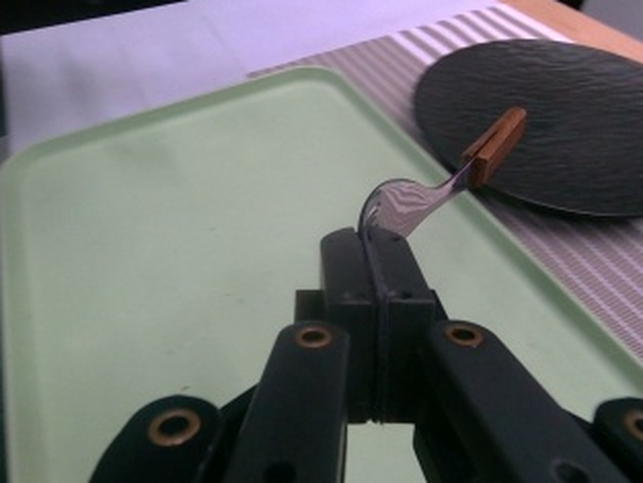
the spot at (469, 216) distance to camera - 27.3 cm
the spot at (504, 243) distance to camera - 25.5 cm
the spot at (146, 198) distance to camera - 29.6 cm
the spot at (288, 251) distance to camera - 26.5 cm
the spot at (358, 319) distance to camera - 8.2 cm
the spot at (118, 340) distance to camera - 23.0 cm
